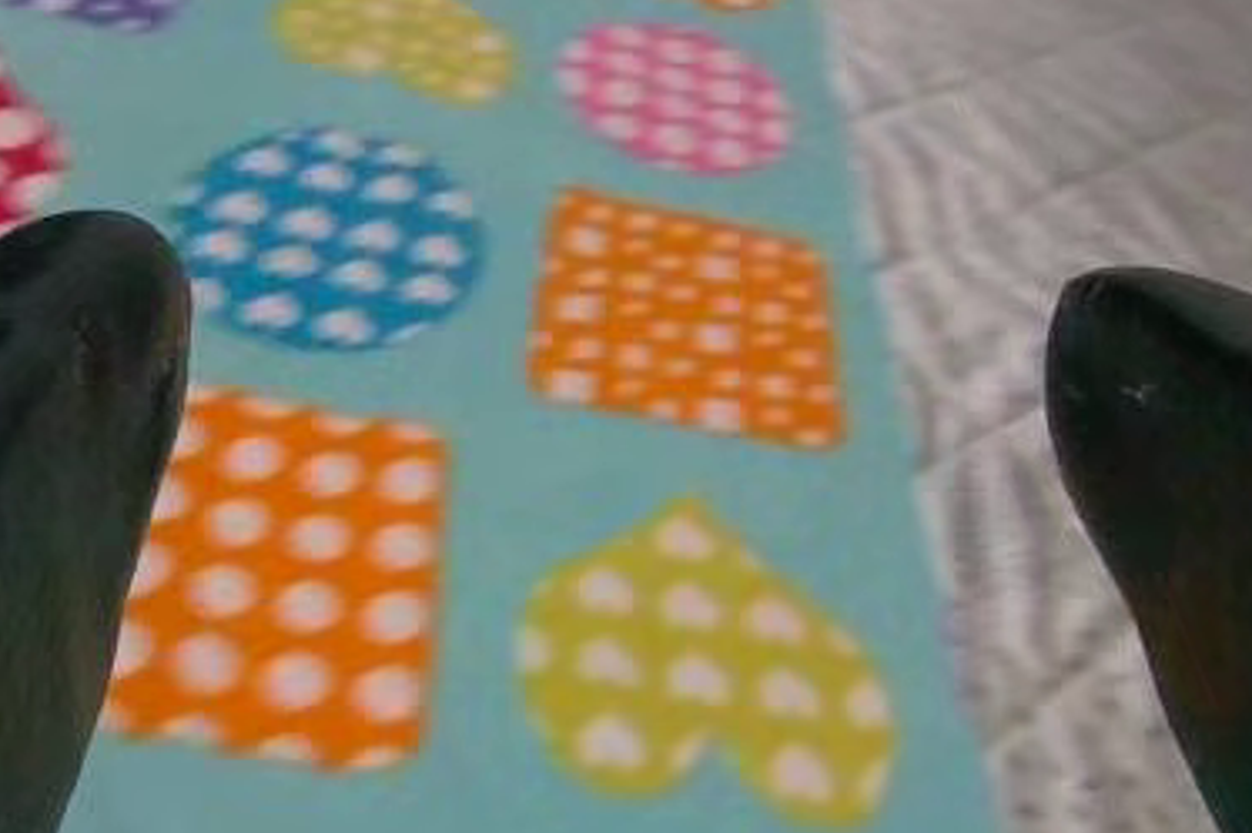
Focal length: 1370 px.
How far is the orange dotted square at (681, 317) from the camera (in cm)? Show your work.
True span ≈ 13.3 cm
Edge pixels: (539, 288), (834, 348)
Span in pixels = √((834 − 539)² + (348 − 288)²) = 301 px
Depth = focal length × true span ÷ span in pixels = 1370 × 13.3 ÷ 301 = 60.5 cm
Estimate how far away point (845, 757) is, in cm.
43.9
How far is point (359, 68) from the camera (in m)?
0.672
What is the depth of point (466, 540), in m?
0.470
